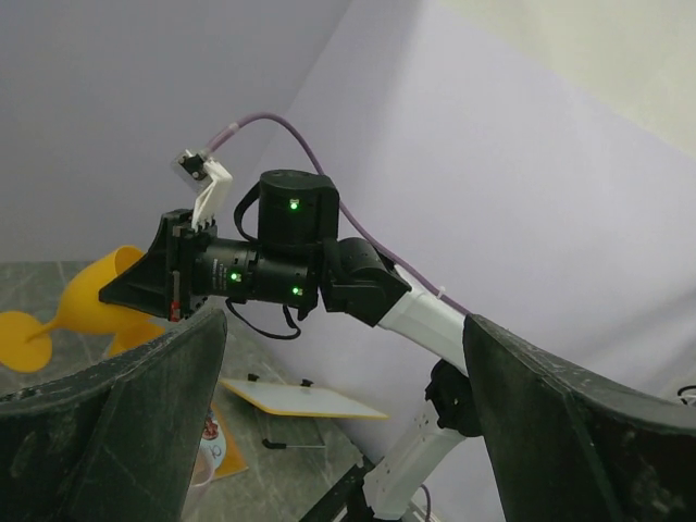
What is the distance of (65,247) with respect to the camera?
872mm

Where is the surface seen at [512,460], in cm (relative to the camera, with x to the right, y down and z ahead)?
(3.9, 4.6, 9.9)

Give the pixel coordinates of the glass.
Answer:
(82, 308)

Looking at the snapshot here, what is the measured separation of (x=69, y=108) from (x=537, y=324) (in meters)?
0.933

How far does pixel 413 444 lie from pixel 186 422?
20.69 inches

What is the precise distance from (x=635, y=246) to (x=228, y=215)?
0.934 m

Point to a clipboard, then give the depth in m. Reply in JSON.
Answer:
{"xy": [299, 400], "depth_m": 0.820}

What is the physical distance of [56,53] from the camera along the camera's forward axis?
24.79 inches

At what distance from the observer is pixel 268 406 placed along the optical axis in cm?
70.6

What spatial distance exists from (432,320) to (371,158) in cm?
60.2

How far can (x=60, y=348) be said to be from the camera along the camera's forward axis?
2.349 feet

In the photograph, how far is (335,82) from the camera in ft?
3.290

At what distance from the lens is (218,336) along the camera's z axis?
0.140 metres

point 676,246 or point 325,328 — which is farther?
point 325,328

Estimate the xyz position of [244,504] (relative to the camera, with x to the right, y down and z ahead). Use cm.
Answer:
(-16.5, 38.4, 67.5)

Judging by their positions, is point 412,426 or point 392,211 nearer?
point 412,426

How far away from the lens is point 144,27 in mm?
693

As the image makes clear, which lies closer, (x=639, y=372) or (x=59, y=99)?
(x=59, y=99)

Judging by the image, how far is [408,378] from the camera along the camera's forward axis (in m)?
0.940
